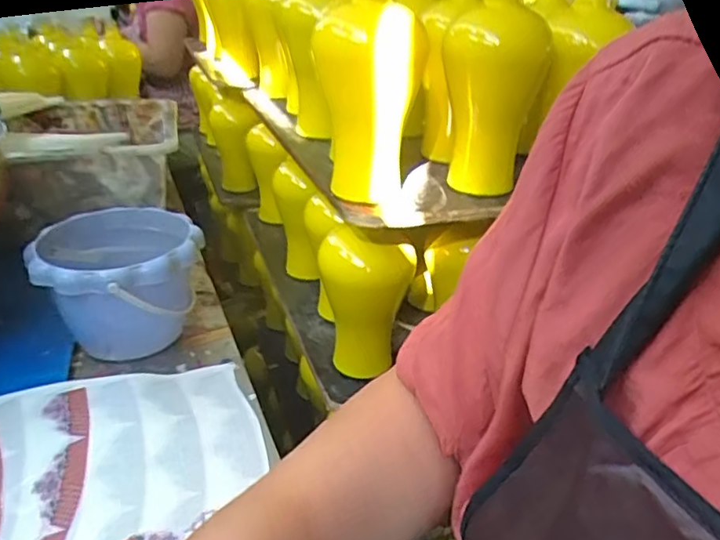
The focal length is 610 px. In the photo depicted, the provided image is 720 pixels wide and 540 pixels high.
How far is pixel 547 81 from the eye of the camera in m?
0.583

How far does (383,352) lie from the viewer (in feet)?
2.248

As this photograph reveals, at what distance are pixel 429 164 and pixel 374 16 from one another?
0.214 m

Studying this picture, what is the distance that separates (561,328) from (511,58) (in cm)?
38.8

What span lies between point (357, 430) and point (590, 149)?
0.190m

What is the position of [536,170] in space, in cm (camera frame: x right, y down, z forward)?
(7.6, -4.3, 25.9)

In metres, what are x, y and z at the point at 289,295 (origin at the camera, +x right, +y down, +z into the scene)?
(-0.102, 0.037, 0.873)

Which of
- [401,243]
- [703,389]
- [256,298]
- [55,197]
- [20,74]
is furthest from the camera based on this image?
[256,298]

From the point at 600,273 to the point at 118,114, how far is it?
1068 millimetres

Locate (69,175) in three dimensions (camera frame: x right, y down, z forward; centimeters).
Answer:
(-36.8, -11.9, 77.4)

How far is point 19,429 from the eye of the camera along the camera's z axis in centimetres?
50.8

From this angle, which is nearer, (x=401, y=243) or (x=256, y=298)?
(x=401, y=243)

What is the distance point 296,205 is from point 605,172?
2.249ft

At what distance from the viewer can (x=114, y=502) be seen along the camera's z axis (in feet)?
1.469

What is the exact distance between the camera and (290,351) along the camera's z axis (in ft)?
3.913

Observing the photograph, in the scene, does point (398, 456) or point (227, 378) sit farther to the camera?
point (227, 378)

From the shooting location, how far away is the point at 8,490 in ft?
1.513

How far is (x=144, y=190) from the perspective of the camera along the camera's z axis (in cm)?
84.1

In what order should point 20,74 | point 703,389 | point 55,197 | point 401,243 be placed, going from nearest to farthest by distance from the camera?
point 703,389
point 401,243
point 55,197
point 20,74

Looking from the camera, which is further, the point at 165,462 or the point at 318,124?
the point at 318,124

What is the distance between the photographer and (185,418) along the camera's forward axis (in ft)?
1.708

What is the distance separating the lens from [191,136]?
2548 mm

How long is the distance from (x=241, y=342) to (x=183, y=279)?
2.629ft
